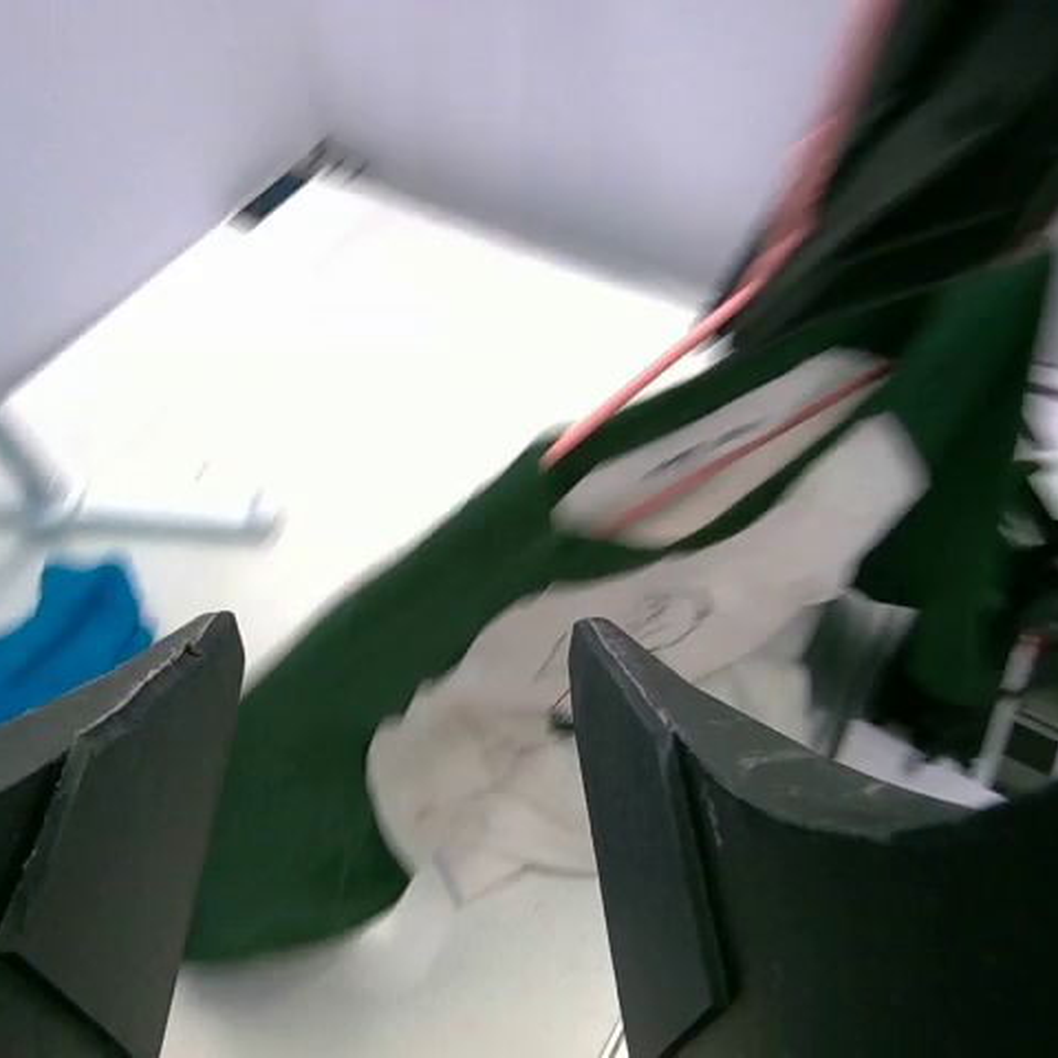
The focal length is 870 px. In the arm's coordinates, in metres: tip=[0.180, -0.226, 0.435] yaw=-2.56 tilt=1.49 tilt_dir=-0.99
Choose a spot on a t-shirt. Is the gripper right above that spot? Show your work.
T-shirt: pixel (494, 772)
Going straight down, the gripper lands at: (448, 984)
Gap right in the image ≈ 0.031 m
Gap up in the image ≈ 0.126 m
Image right, in the arm's axes = (cos(yaw), sin(yaw)) = (cos(-2.56), sin(-2.56)) = (-0.836, -0.549)
Image up, in the arm's axes = (-sin(yaw), cos(yaw)) = (0.549, -0.836)
Move = gap right × image right + gap up × image up = 0.031 × (-0.836, -0.549) + 0.126 × (0.549, -0.836) = (0.043, -0.122) m
Target = tip + move = (0.180, -0.226) + (0.043, -0.122) = (0.223, -0.348) m
Length of the move = √(0.043² + (-0.122)²) = 0.129 m
Lined up (within 0.02 m)? 0.129 ≥ 0.02, so no
